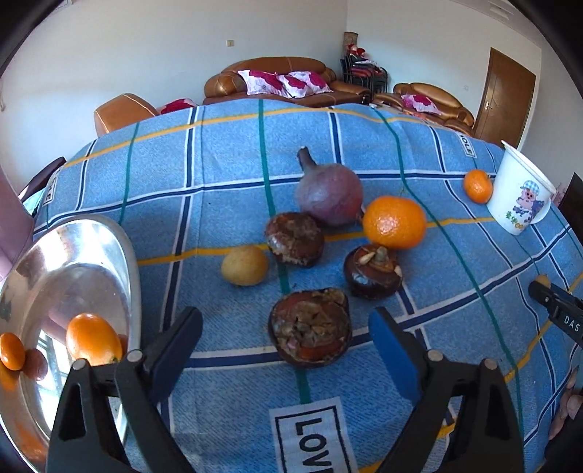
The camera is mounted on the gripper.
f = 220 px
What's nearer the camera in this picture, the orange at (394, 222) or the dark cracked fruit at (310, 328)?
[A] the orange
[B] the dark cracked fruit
[B] the dark cracked fruit
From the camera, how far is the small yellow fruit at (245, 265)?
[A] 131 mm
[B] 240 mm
[A] 131 mm
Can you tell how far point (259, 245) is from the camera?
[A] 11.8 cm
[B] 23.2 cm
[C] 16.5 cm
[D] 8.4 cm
[C] 16.5 cm
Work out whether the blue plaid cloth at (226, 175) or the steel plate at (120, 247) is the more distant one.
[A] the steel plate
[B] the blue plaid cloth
[B] the blue plaid cloth
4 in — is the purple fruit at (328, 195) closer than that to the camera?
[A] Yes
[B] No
[B] No
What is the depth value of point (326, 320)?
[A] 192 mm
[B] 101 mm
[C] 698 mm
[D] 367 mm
[B] 101 mm
